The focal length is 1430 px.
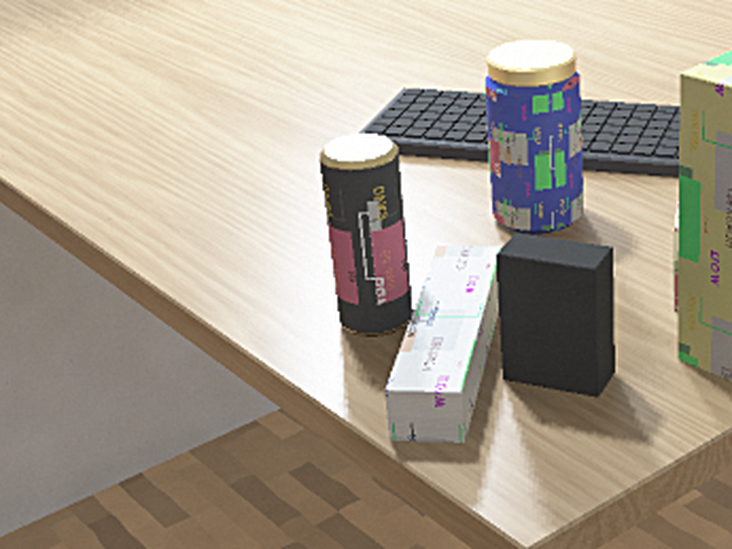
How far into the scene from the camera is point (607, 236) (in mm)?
1102

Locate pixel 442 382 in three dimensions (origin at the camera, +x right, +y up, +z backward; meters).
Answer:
(0.047, -0.066, -0.868)

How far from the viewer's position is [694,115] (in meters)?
0.843

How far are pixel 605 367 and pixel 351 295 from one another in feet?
0.614

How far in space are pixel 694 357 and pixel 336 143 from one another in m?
0.279

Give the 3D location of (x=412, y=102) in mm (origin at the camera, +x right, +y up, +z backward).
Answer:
(45, 162, -1350)

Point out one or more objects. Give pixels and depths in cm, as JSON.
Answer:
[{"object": "jar", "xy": [535, 136], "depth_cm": 107.2}, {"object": "can", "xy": [368, 234], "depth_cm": 95.9}]

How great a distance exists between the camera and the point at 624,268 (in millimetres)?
1054

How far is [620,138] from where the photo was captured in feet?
4.023

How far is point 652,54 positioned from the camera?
1.456 metres

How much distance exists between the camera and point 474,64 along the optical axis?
147.3 cm

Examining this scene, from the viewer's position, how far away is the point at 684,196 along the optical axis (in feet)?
2.868

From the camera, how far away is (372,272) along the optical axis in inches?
38.28
